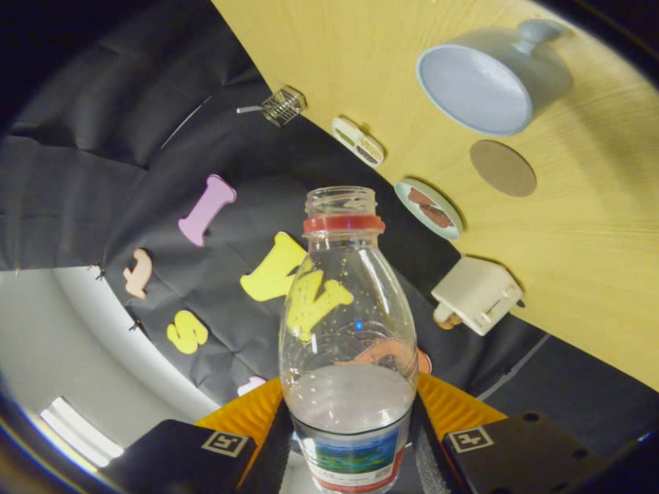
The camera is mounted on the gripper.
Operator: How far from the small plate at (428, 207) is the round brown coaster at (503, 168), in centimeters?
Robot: 32.6 cm
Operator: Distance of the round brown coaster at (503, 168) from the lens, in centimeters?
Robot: 26.1 cm
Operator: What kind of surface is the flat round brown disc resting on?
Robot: A light wooden surface
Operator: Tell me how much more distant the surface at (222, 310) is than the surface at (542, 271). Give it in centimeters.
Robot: 59.7 cm
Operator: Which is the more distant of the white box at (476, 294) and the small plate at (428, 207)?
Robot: the small plate
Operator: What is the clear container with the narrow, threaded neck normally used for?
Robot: Holding drinks
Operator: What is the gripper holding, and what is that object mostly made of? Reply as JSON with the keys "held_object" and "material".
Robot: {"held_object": "bottle", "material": "clear plastic"}
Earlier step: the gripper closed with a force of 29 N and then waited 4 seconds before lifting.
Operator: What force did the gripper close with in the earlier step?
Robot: The gripper closed with a force of 29 N.
